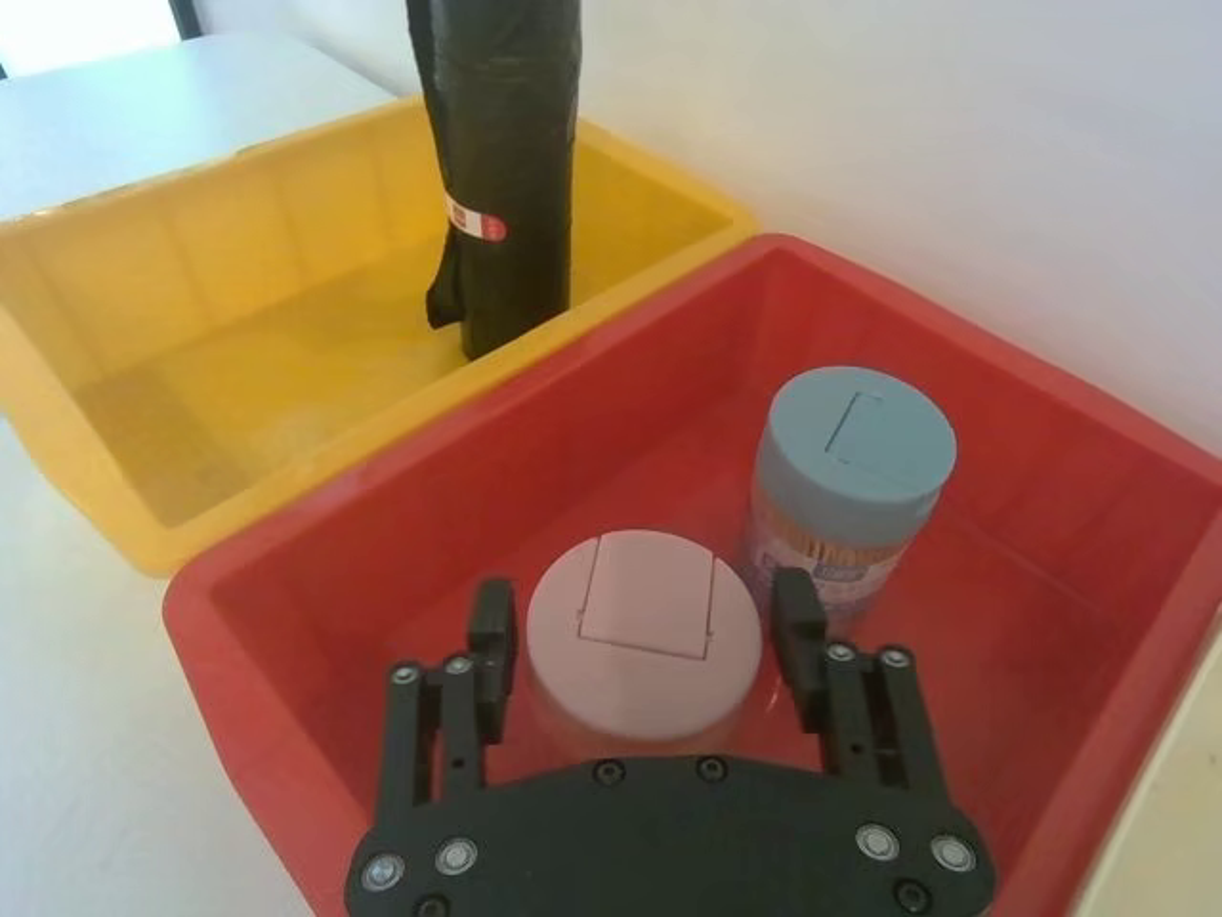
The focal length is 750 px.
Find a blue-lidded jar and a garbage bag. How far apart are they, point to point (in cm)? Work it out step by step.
Blue-lidded jar: pixel (854, 459), depth ≈ 18.6 cm
Garbage bag: pixel (499, 62), depth ≈ 22.0 cm
Difference in the image plane ≈ 15.0 cm
Depth difference = 22.0 - 18.6 = 3.4 cm
Distance = √(difference in the image plane² + depth difference²) = √(15.0² + 3.4²) = 15.4 cm
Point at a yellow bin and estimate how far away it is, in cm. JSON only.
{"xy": [218, 342], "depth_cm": 32.5}
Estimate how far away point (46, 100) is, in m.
0.454
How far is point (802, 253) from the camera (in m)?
0.273
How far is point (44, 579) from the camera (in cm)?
24.9
